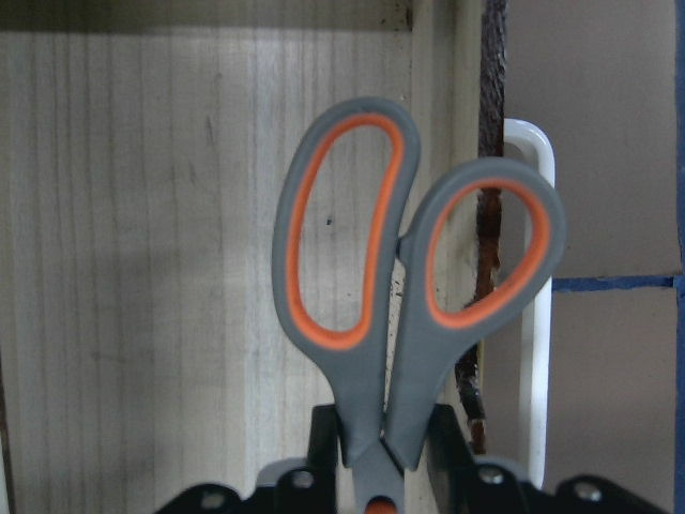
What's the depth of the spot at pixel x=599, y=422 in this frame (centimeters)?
36.4 centimeters
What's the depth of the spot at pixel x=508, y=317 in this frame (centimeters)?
14.0 centimeters
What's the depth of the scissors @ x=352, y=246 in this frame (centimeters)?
23.5 centimeters
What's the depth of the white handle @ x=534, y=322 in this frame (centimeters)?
20.6 centimeters
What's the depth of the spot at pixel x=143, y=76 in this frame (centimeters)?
22.3 centimeters
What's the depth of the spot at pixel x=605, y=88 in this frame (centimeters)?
34.5 centimeters
